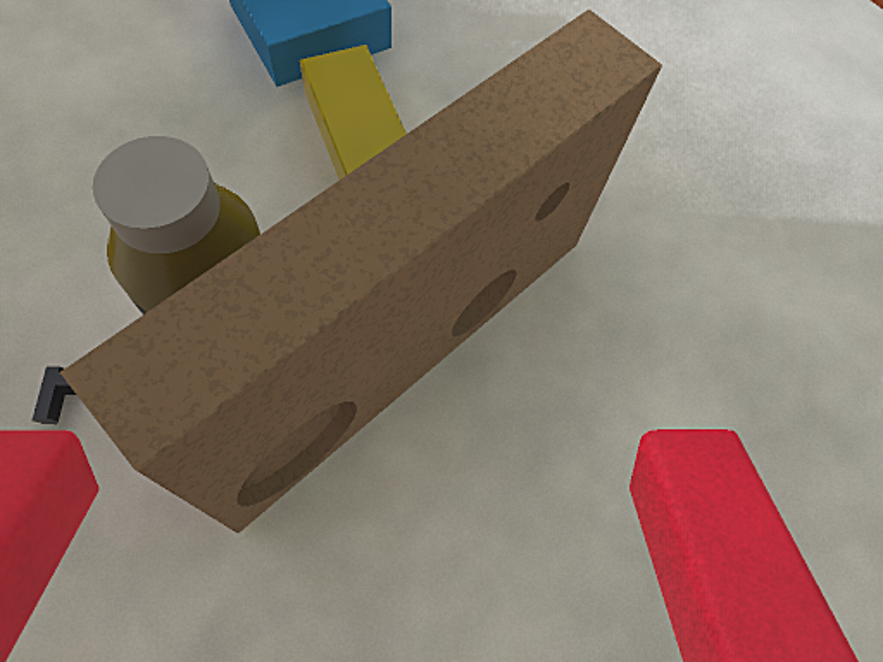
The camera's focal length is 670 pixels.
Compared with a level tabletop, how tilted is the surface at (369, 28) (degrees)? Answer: ~90 deg
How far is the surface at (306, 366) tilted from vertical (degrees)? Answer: ~0 deg
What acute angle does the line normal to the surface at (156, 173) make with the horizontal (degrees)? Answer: ~90 deg
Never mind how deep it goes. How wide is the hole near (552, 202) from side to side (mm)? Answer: ~16 millimeters
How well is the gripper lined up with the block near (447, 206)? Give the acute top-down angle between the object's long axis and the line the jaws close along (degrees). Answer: ~43 deg
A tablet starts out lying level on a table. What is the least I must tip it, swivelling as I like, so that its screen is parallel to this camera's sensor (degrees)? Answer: ~24 deg
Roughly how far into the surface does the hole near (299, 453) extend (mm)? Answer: ~7 millimeters
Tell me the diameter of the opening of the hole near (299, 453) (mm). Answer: ~49 millimeters
